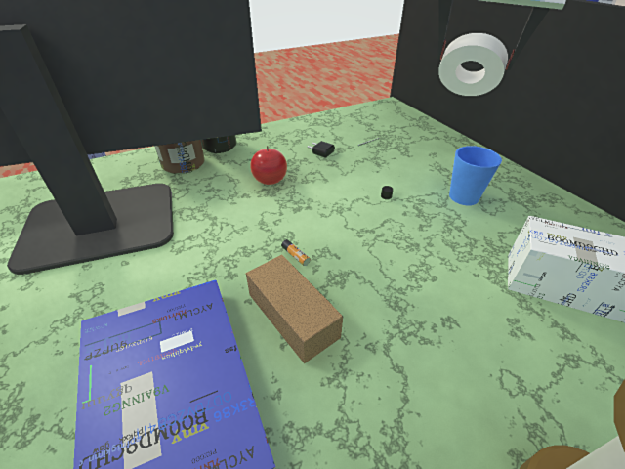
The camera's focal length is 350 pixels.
* **lens-to-point (102, 201) distance (centimeters):** 50.8
* **lens-to-point (521, 406) distance (centimeters):** 35.5
* **lens-to-charger at (322, 149) distance (centimeters):** 71.8
* **lens-to-box at (295, 307) distance (centimeters):** 39.1
